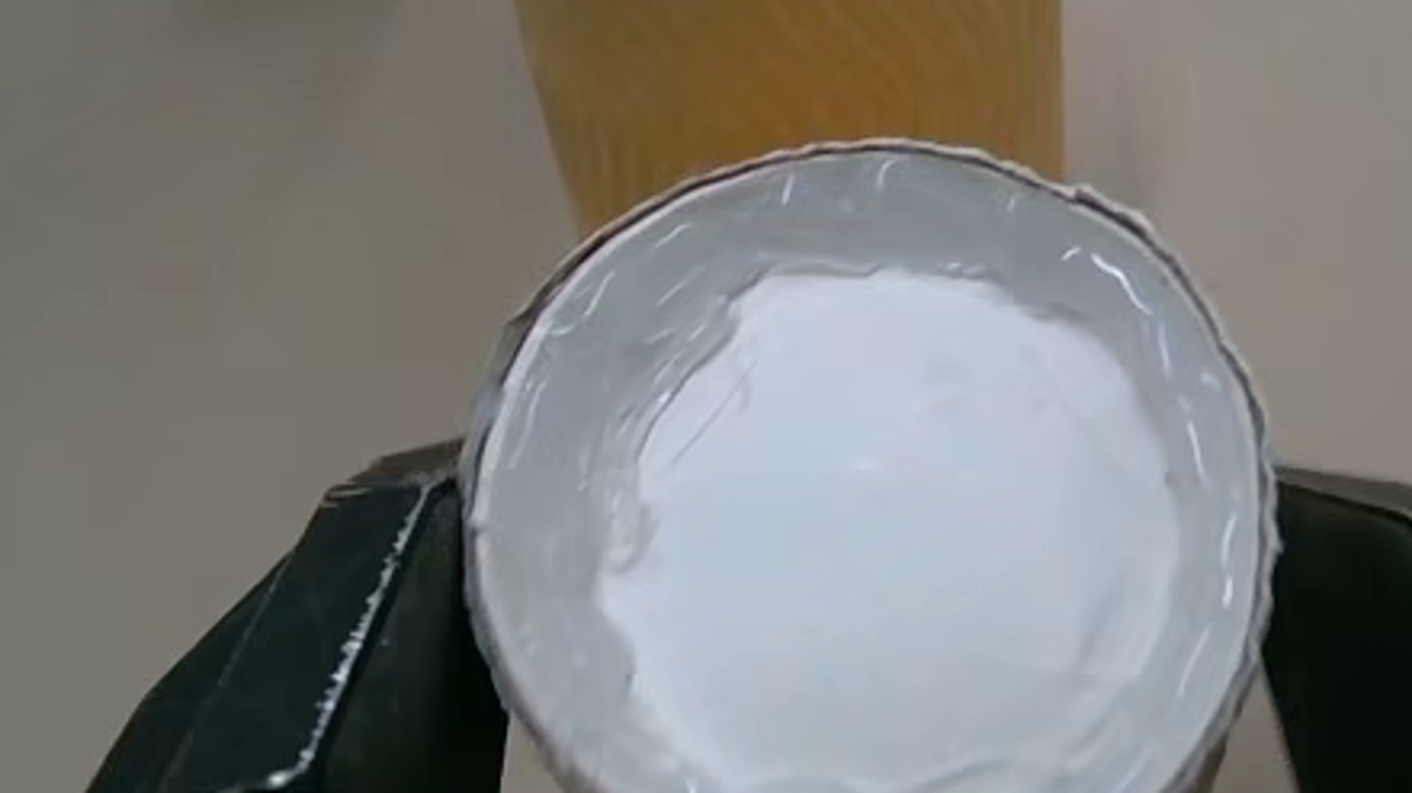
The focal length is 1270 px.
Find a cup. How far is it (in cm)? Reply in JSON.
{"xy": [868, 467], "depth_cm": 7.9}
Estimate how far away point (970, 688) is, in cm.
7.1
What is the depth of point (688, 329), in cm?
8.3
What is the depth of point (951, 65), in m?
0.122
